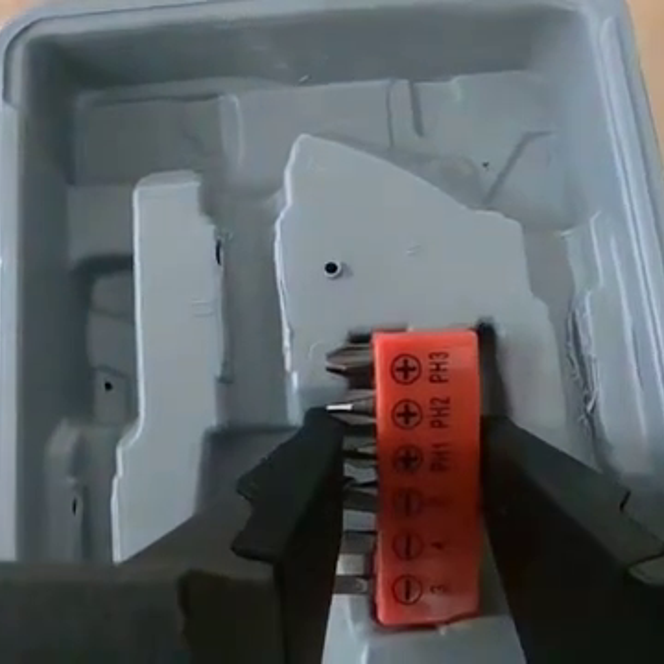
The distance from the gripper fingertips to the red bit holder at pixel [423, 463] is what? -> Approximately 1.8 centimetres.
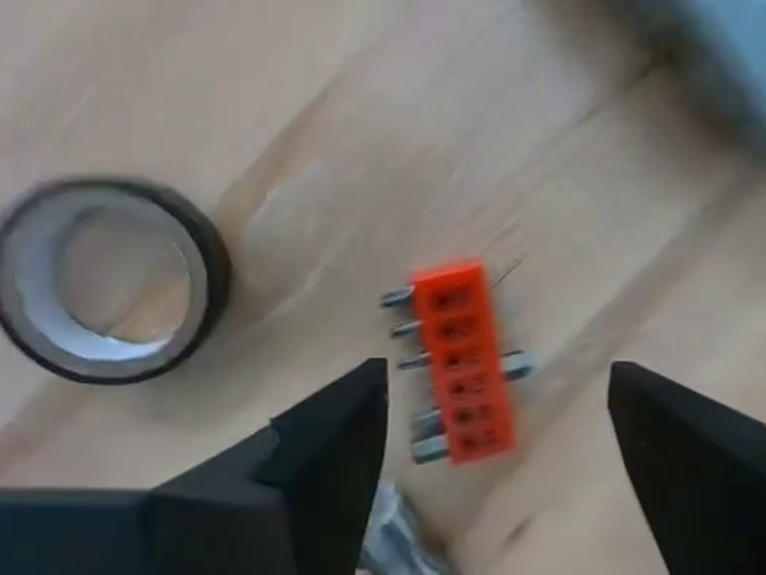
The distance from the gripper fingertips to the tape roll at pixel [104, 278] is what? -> Approximately 9.3 centimetres.
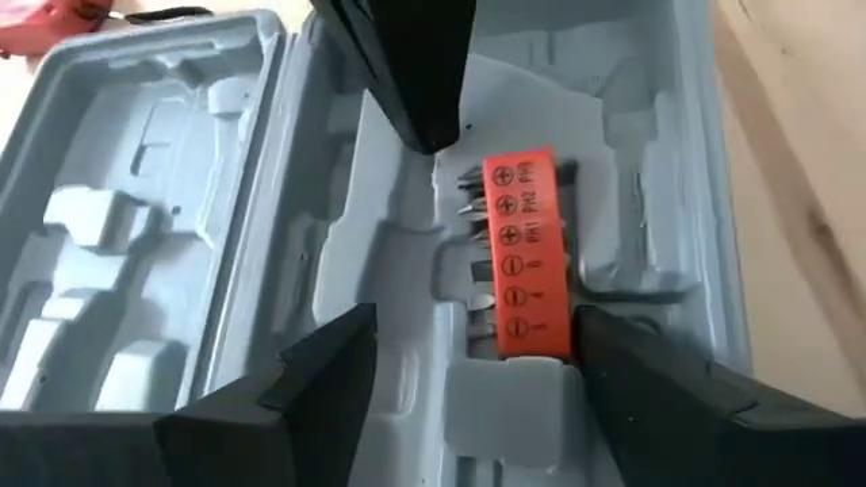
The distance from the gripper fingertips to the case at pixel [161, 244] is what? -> Approximately 12.8 centimetres.
